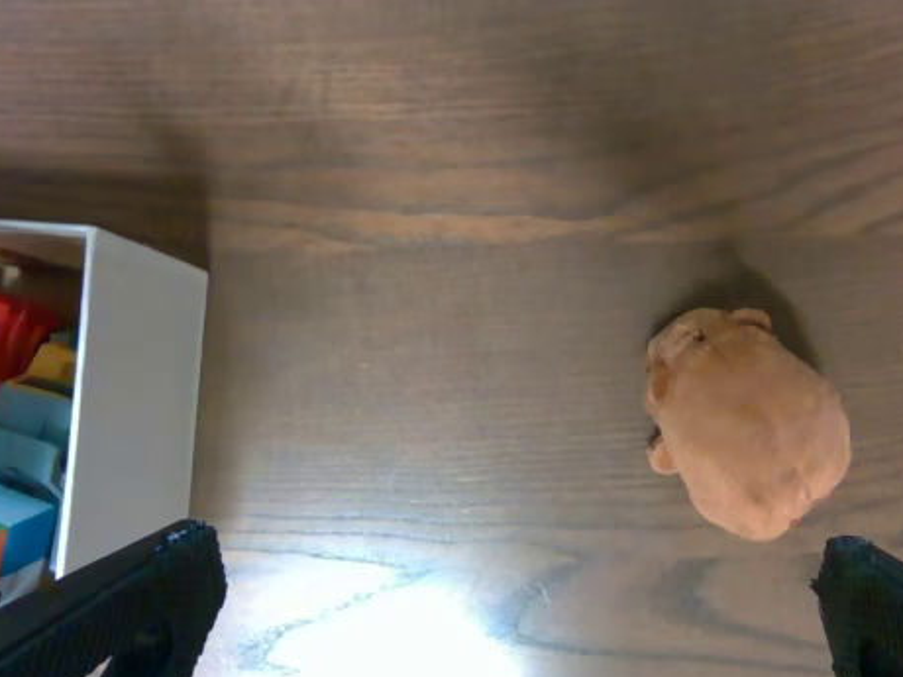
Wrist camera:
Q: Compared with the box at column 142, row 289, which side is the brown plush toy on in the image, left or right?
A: right
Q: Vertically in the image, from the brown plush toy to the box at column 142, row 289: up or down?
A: up
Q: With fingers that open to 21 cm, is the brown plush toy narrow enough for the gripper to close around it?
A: yes
